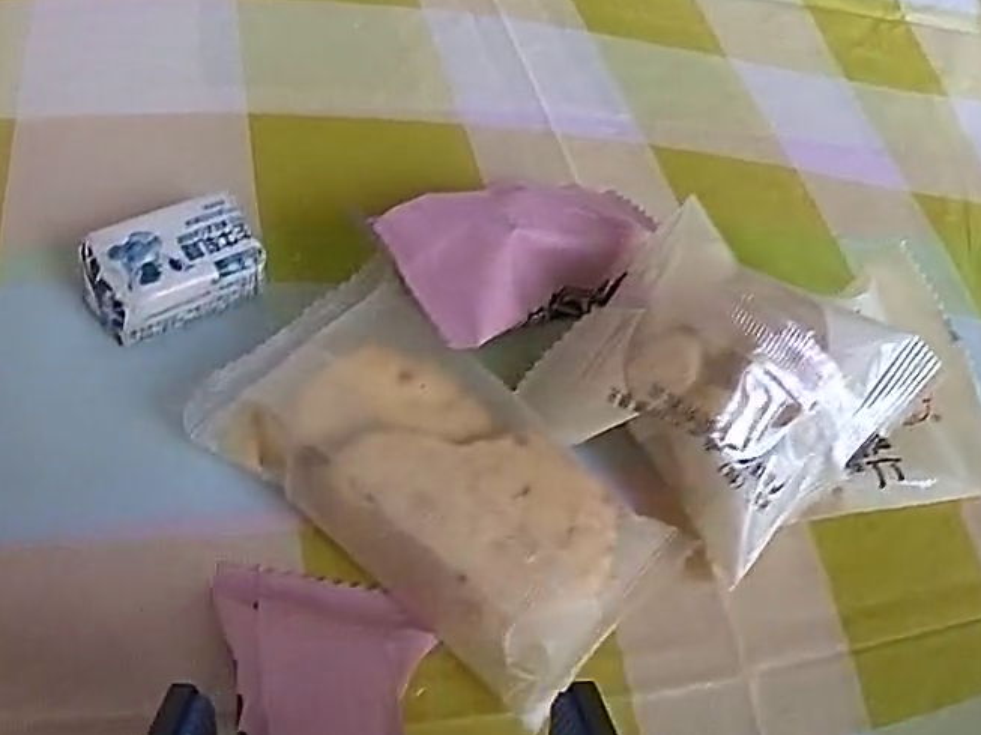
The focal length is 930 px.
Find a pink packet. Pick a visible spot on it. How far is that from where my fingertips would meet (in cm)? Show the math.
Where the fingertips would meet: at (385, 724), depth ≈ 13.1 cm
Pink packet: at (520, 251), depth ≈ 17.4 cm
Forward = object depth - fingertip depth = 17.4 - 13.1 = 4.3 cm
Right of the fingertips ≈ 2.6 cm
Down from the fingertips ≈ -7.9 cm
Total distance = √(forward² + right² + down²) = √(4.3² + 2.6² + (-7.9)²) = 9.4 cm
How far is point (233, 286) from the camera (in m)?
0.178
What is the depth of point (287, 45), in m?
0.232
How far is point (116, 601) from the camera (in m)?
0.152
